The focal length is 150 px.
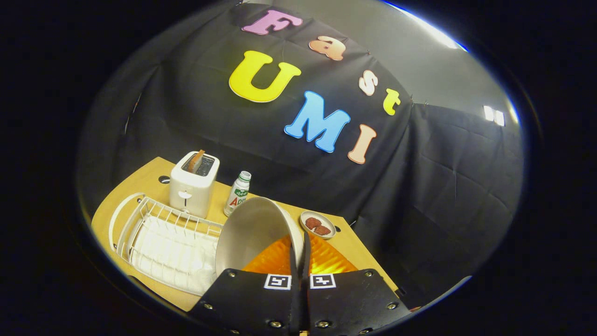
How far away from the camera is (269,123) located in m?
0.705

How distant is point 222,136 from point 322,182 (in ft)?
2.172

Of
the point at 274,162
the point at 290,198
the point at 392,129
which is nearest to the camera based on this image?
the point at 274,162

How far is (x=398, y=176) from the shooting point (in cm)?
100.8

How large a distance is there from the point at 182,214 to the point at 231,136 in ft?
1.601

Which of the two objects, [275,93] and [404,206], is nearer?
[275,93]

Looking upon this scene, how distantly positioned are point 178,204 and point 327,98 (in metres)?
0.870

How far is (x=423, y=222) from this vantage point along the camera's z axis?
694 millimetres

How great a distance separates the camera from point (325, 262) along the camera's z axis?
8.7 centimetres

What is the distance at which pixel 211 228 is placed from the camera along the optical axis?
1.214 feet

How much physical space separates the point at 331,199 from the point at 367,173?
1.185 ft

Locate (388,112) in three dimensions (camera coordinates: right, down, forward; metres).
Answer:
(0.662, -0.544, 0.949)

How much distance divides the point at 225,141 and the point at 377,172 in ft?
3.606

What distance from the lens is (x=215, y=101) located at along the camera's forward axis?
1.817ft

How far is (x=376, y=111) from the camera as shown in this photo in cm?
90.3

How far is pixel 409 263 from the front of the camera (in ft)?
2.036

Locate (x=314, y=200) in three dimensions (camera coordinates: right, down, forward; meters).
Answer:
(0.083, 0.198, 0.998)

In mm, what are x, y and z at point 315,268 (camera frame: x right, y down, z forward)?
(9, 69, 80)

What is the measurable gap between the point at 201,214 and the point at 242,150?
44.6 centimetres

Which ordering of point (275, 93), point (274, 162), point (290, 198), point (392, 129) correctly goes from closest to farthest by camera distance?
point (275, 93), point (274, 162), point (290, 198), point (392, 129)

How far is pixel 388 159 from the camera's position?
1124 millimetres

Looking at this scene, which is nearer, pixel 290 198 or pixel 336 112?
pixel 336 112
